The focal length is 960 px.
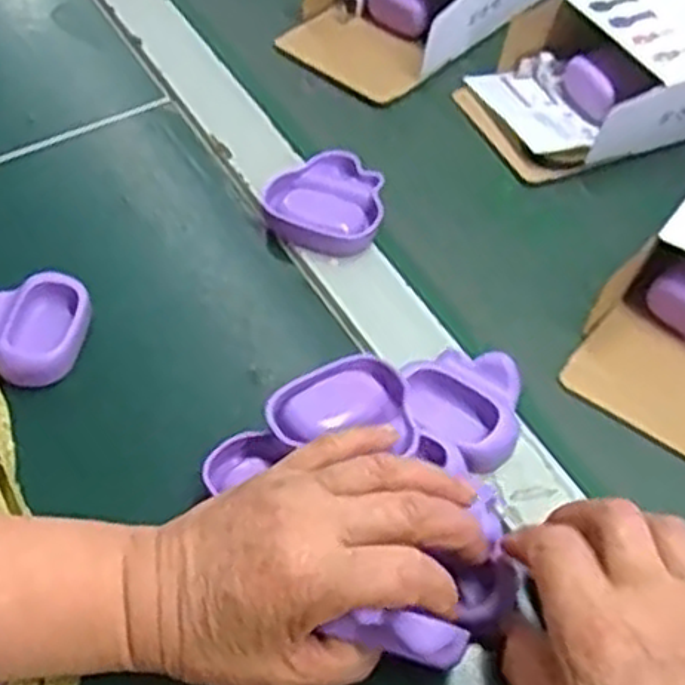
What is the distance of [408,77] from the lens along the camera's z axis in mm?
595

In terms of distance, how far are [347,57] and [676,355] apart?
27.9 cm

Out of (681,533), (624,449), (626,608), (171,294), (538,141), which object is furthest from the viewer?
(538,141)

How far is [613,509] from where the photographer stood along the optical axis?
0.352m

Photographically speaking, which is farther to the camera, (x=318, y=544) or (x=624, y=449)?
(x=624, y=449)

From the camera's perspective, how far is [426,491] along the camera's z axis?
357 millimetres

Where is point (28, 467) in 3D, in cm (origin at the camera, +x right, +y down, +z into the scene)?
(-14.3, 5.7, 42.4)

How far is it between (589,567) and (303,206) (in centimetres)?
25.6

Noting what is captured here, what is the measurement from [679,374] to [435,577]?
201mm

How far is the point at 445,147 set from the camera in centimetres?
56.8

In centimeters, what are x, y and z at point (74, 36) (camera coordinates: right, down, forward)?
(-17.4, -19.8, 62.2)

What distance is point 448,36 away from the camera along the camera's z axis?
0.590 metres

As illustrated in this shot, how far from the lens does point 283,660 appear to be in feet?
1.108

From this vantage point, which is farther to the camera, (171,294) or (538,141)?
(538,141)

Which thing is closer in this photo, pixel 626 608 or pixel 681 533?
pixel 626 608

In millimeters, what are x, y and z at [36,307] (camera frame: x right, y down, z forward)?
(-154, -18, 472)

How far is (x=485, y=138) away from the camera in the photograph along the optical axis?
577mm

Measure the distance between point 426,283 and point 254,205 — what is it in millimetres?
109

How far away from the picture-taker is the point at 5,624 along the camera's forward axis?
0.319m

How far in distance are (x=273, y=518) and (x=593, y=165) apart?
0.312m

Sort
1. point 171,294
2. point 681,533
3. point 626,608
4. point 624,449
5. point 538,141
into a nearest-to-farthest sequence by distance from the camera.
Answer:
point 626,608
point 681,533
point 624,449
point 171,294
point 538,141

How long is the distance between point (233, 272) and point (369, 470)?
0.189 metres

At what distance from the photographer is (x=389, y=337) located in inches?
18.87
